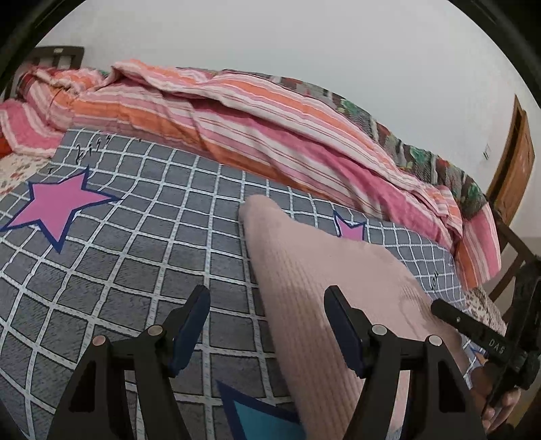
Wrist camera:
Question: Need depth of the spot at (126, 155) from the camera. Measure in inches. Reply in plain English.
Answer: From where the picture was taken, the spot at (126, 155) is about 10.2 in away.

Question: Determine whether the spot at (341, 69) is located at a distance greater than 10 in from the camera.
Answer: yes

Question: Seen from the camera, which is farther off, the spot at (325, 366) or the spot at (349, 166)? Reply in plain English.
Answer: Given the spot at (325, 366) and the spot at (349, 166), the farther one from the lens is the spot at (349, 166).

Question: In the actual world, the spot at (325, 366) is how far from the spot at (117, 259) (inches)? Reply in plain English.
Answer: In the real scene, the spot at (325, 366) and the spot at (117, 259) are separated by 7.2 in, point to point.

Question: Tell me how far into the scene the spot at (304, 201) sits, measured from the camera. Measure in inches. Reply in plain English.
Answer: From where the picture was taken, the spot at (304, 201) is about 14.0 in away.

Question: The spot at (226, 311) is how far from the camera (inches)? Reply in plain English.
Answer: The z-distance from the camera to the spot at (226, 311) is 6.3 in.

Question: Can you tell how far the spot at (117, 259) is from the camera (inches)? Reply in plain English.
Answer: The spot at (117, 259) sits 5.9 in from the camera.

